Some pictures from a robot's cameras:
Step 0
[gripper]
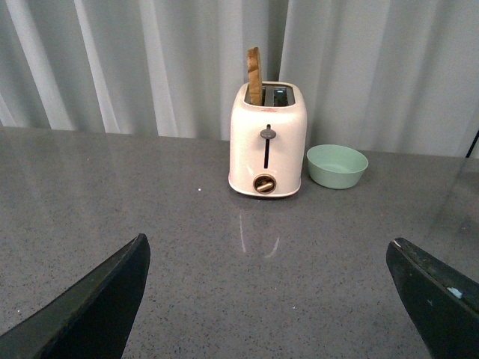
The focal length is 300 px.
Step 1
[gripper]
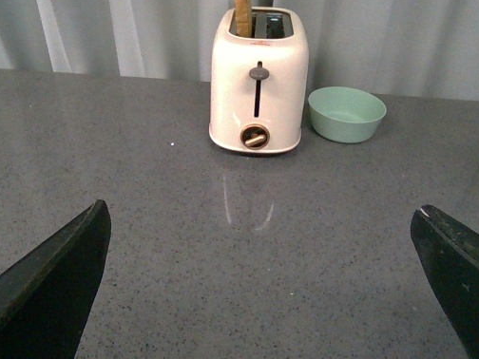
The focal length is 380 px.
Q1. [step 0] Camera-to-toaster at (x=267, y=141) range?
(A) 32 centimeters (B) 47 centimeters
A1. B

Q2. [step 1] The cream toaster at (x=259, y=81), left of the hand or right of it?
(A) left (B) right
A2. B

